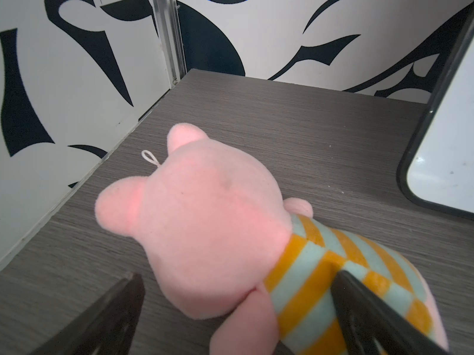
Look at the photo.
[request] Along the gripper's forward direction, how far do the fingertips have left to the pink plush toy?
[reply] 9 millimetres
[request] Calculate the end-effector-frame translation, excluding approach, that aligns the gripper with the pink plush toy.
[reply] right by 3 millimetres / up by 10 millimetres
